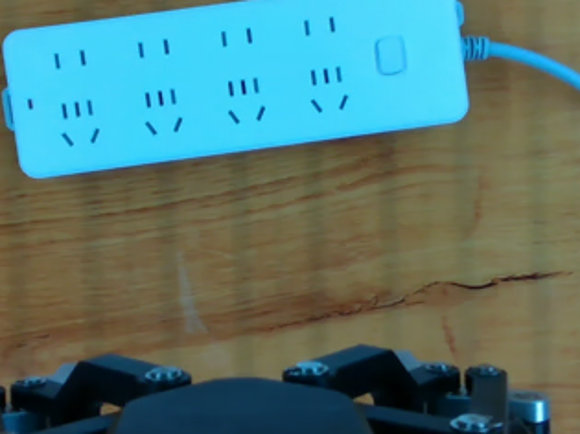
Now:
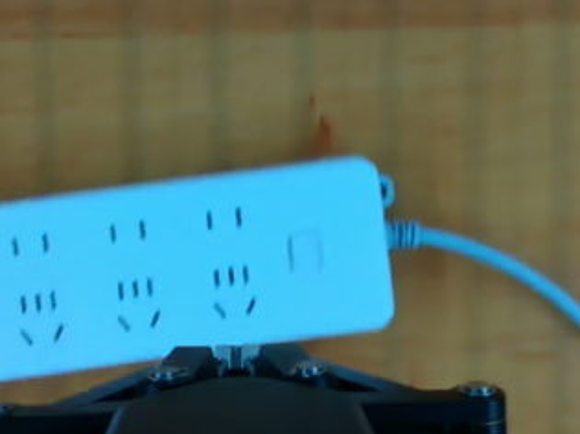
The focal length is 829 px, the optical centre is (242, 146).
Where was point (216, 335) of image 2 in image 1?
[312, 129]
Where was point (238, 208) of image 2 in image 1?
[332, 18]
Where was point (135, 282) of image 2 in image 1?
[243, 81]
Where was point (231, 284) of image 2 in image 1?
[326, 83]
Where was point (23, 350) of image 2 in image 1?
[147, 139]
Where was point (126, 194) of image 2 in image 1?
[235, 5]
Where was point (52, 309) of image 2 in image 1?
[172, 104]
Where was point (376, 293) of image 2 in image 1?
[452, 92]
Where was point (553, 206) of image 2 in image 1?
out of view
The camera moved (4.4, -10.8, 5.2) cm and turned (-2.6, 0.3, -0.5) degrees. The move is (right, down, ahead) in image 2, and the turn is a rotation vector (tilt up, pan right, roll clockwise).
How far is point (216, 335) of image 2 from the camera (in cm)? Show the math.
Same point in image 1: (312, 129)
Lens distortion: small
Corrected for the turn = (312, 129) rotated by (2.6, -0.3, 0.5) degrees = (308, 92)
Disparity in y = 92 - 335 = -243 px
Pixels from centre = 92 - 146 = -54 px
Depth = (focal length * move down - pixels from centre * move ahead) / disparity = (829 * (-10.8) - (-54) * 5.2) / (-243) = (-8953.2 - (-280.8)) / (-243) = -8672.4 / (-243) = 35.7 cm
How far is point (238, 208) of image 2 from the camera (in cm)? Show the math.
Same point in image 1: (332, 18)
Lens distortion: small
Corrected for the turn = (332, 18) rotated by (2.6, -0.3, 0.5) degrees = (330, -20)
Disparity in y = -20 - 208 = -228 px
Pixels from centre = -20 - 146 = -166 px
Depth = (focal length * move down - pixels from centre * move ahead) / disparity = (829 * (-10.8) - (-166) * 5.2) / (-228) = (-8953.2 - (-863.2)) / (-228) = -8090 / (-228) = 35.5 cm
